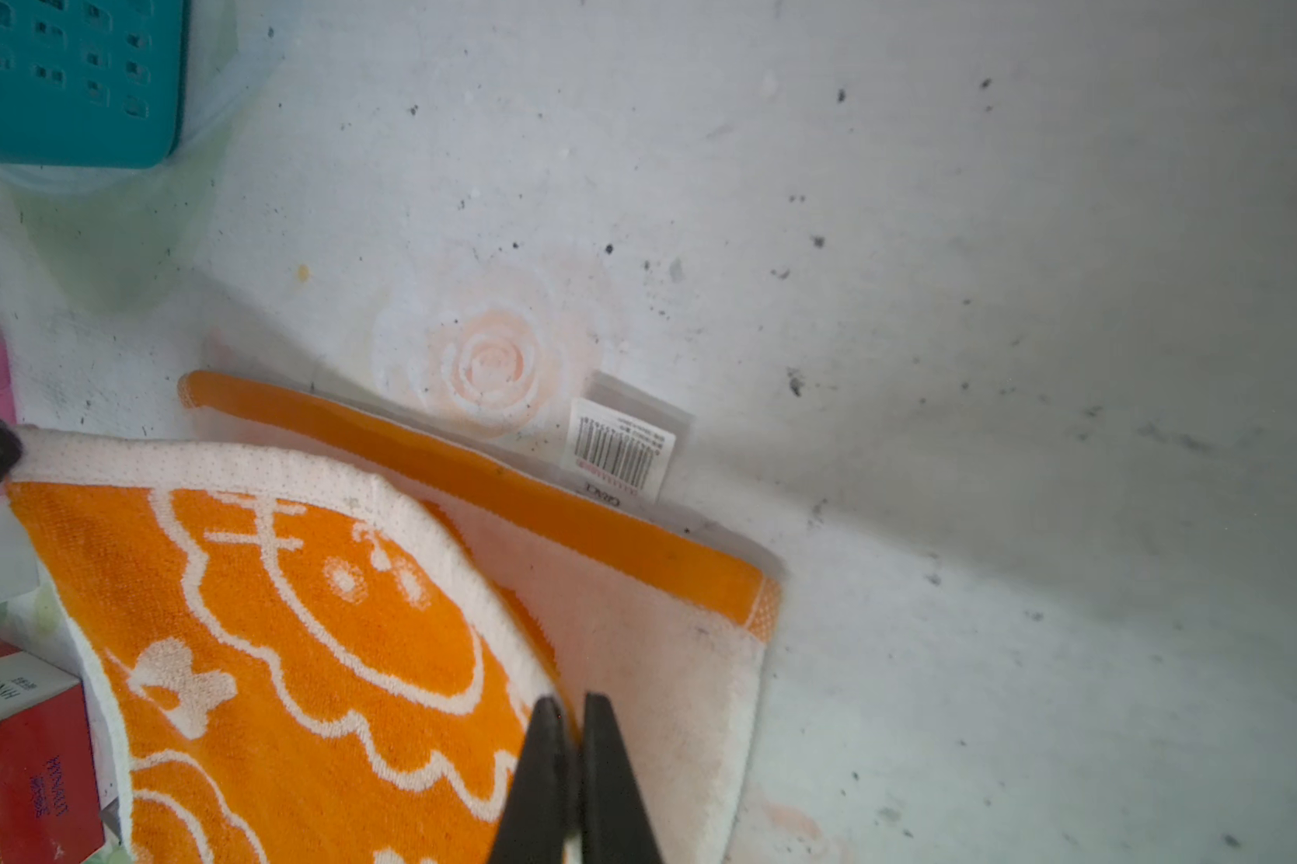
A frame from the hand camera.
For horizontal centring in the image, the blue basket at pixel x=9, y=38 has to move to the right.
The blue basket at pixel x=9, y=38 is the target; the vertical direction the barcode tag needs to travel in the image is up.
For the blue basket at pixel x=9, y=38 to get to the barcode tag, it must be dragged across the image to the right.
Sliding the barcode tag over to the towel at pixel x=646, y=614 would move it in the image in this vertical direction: down.
